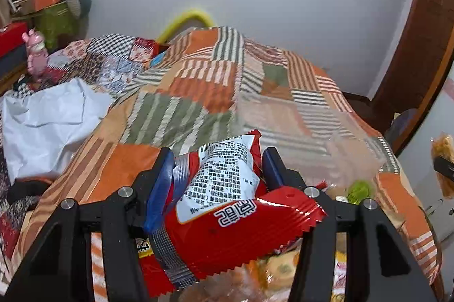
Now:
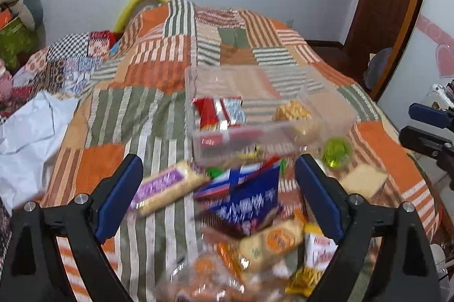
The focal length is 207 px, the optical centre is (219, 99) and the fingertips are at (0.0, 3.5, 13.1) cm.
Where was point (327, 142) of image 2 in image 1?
[353, 183]
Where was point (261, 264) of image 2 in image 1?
[285, 283]
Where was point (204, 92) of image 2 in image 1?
[244, 119]
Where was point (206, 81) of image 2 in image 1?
[247, 109]
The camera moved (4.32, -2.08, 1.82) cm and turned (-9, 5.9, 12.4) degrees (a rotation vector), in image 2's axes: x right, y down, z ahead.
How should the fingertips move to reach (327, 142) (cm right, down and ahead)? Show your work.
In image 1: (353, 183)
Lens distortion: too large to triangulate
Depth ≈ 29.3 cm
Right of the camera ≈ 17.2 cm
Down from the camera ≈ 6.8 cm
Offset = (right, down, depth) − fingertips = (17.2, 6.8, 29.3) − (0.0, 3.5, 13.1) = (17.2, 3.3, 16.2) cm
If I closed now, would that point be between the fingertips? no
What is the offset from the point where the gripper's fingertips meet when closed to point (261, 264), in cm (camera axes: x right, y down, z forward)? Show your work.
In image 1: (285, 283)
Lens distortion: too large to triangulate
Depth ≈ 15.4 cm
Right of the camera ≈ 4.2 cm
Down from the camera ≈ 16.5 cm
Offset = (right, down, depth) − fingertips = (4.2, 16.5, 15.4) − (0.0, 3.5, 13.1) = (4.2, 13.0, 2.3) cm
If I closed now, would that point be between the fingertips? no
